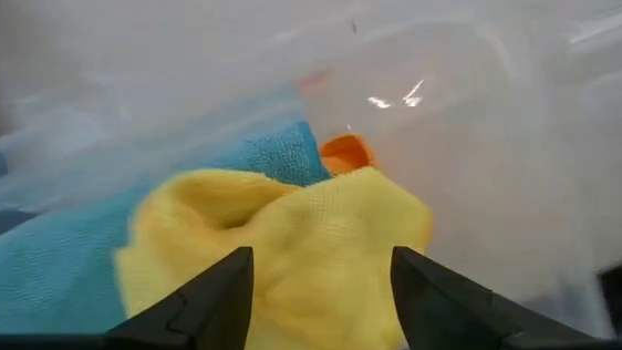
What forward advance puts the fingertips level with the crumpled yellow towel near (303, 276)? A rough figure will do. 1 inch.
